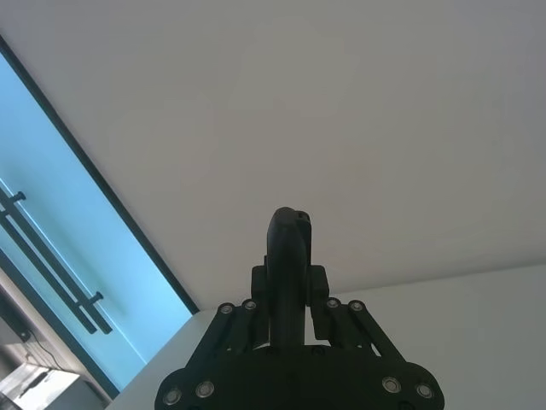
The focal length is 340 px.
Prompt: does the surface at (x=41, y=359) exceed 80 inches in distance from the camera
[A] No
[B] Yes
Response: B

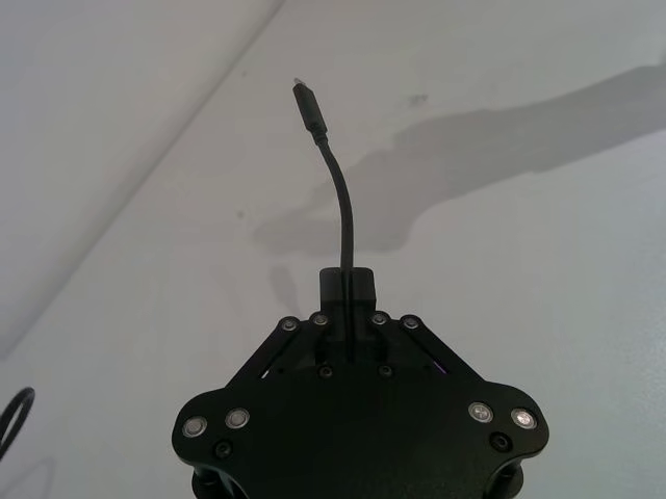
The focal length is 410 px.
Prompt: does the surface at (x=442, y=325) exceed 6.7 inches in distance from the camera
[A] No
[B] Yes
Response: B

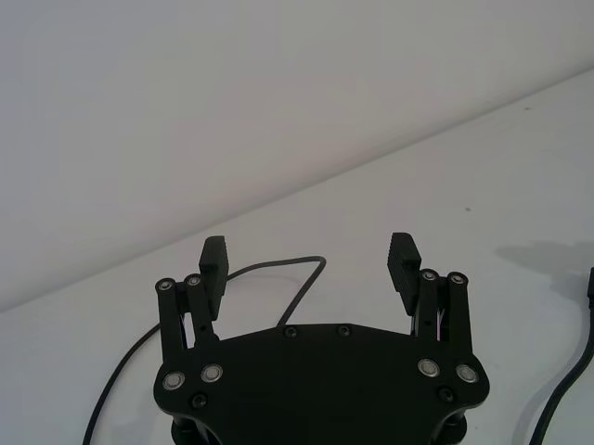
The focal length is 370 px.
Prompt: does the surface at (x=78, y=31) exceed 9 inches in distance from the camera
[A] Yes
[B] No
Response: A

